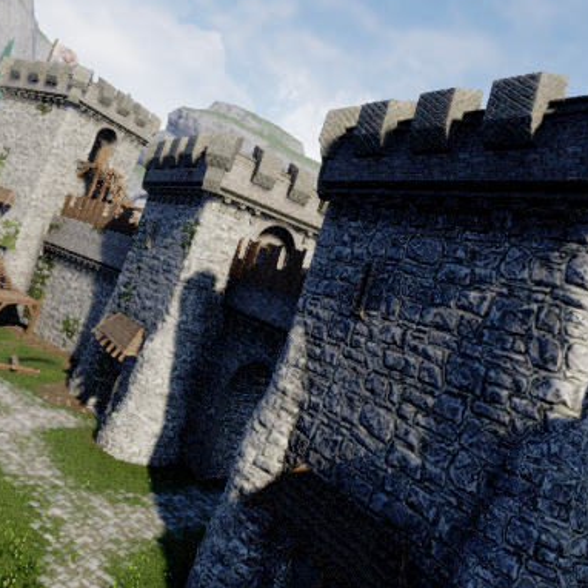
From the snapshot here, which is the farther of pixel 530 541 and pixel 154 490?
pixel 154 490

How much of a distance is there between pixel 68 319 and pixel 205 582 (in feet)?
96.5

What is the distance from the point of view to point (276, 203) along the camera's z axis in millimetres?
28037

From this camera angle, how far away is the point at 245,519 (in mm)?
16747

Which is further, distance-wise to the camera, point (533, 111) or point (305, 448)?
point (305, 448)

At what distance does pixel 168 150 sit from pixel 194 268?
966 centimetres

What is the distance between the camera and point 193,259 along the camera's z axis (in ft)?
86.6

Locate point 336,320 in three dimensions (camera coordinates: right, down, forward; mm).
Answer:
(1406, 763, 16280)

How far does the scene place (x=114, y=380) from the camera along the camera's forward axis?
30.9 m

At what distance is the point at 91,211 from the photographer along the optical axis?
42.9 metres

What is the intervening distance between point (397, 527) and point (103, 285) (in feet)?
105

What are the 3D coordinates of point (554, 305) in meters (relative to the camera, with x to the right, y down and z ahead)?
(5.81, 0.20, 10.89)

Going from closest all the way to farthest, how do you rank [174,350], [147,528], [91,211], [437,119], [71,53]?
1. [437,119]
2. [147,528]
3. [174,350]
4. [91,211]
5. [71,53]

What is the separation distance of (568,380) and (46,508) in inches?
728

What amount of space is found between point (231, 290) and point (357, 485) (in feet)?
50.0

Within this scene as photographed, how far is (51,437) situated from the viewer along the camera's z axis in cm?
2579

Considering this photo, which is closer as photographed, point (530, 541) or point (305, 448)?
point (530, 541)

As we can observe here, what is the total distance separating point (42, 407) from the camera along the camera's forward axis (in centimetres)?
2927

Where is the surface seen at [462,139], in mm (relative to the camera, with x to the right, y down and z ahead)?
(4741, -4372, 13156)

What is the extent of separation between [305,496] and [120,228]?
30388 mm

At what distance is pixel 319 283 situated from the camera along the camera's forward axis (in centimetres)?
1736

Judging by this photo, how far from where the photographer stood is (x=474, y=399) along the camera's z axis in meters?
12.0

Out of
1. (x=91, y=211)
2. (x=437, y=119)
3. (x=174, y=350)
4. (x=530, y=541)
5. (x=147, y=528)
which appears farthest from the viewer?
(x=91, y=211)
